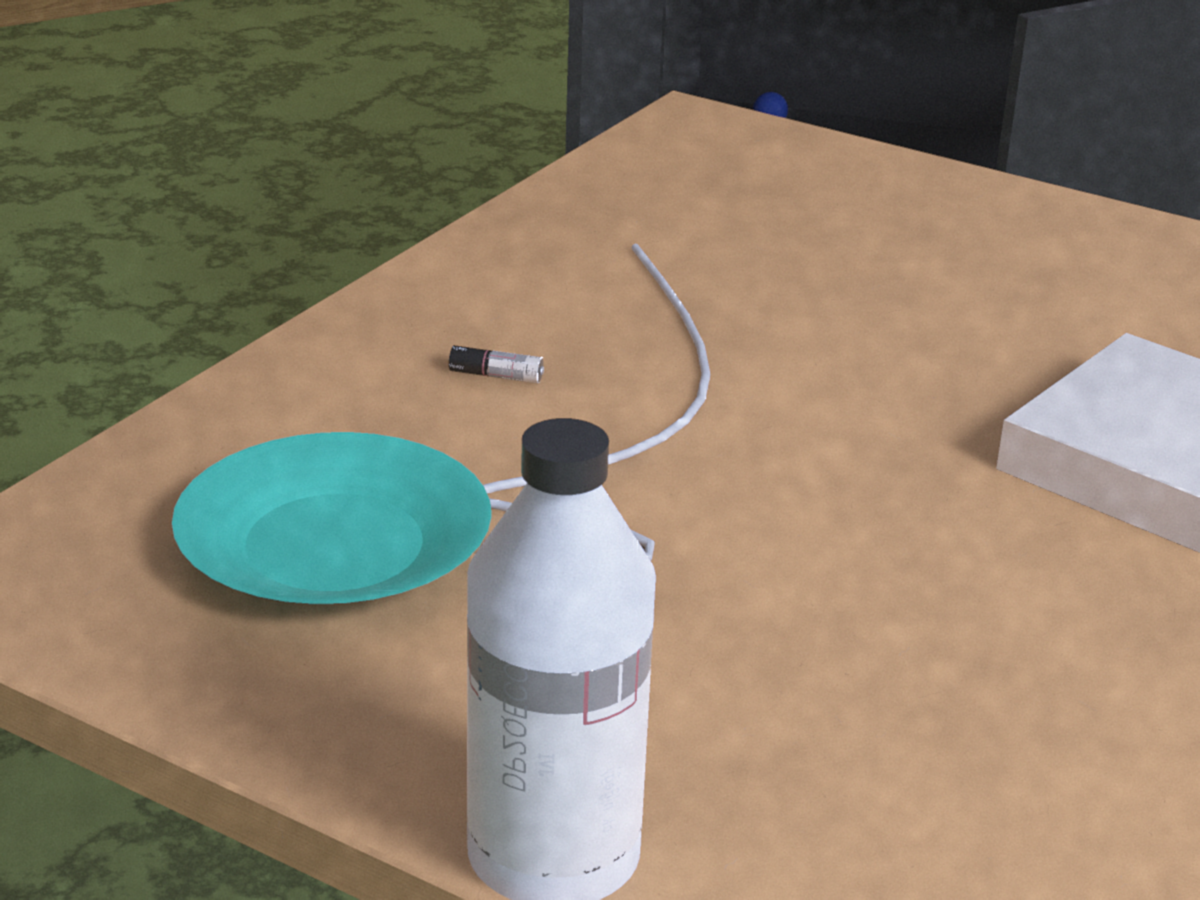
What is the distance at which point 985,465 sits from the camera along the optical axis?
1.048 m

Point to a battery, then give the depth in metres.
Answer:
[496, 364], 1.101 metres

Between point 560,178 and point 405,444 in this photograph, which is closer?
point 405,444

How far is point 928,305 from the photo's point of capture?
3.947ft

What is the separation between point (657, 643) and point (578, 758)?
18.5 centimetres

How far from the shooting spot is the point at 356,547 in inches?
37.67

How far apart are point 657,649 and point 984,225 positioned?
0.513 meters

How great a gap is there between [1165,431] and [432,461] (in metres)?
0.366

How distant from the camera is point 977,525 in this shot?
99.8 cm

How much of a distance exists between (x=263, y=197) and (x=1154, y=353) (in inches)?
105.65

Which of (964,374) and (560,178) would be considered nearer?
(964,374)

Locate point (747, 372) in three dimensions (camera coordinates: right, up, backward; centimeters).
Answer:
(8.1, 4.3, -112.5)

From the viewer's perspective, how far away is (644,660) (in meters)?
0.727

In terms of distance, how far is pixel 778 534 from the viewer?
0.986 meters

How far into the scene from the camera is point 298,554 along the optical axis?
3.117 feet

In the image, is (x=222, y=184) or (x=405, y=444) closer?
(x=405, y=444)

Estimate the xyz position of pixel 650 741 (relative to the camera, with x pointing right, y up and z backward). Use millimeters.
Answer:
(21, -121, -847)

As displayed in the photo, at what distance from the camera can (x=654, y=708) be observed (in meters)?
0.866
